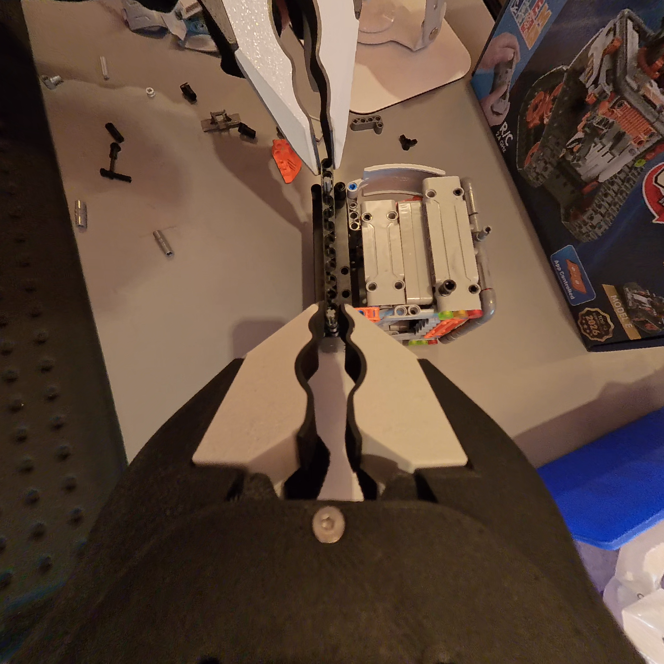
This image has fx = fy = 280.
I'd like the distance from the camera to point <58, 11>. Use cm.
28.8

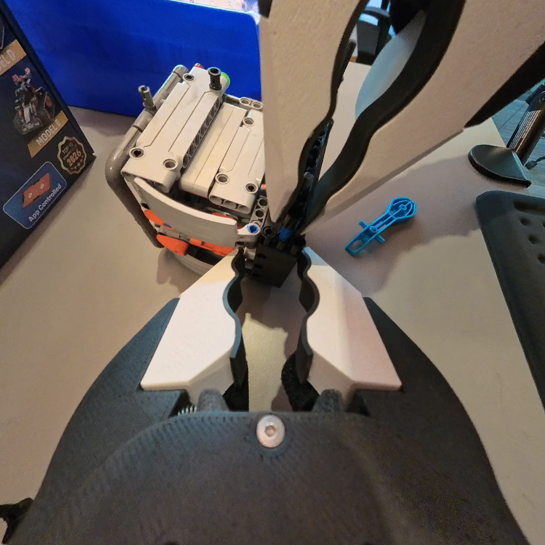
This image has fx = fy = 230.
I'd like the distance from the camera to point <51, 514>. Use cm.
4.2

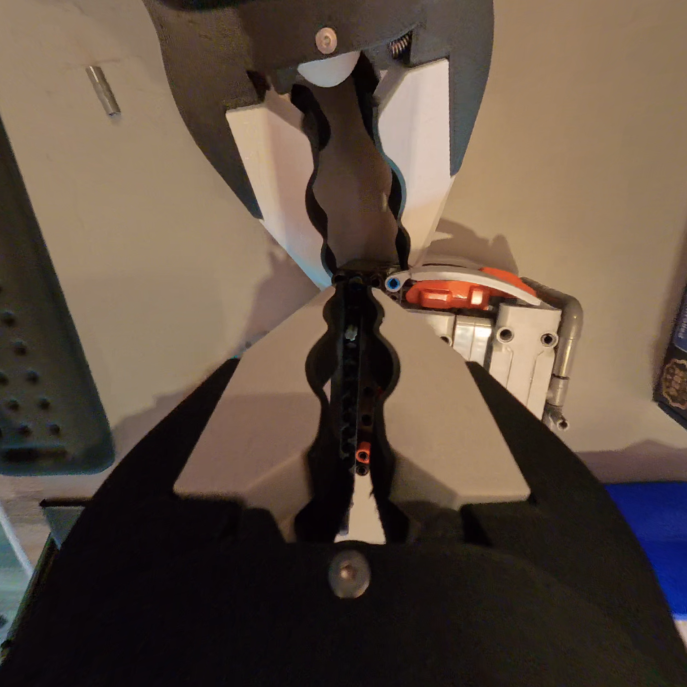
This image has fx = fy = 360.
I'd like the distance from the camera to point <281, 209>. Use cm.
13.9

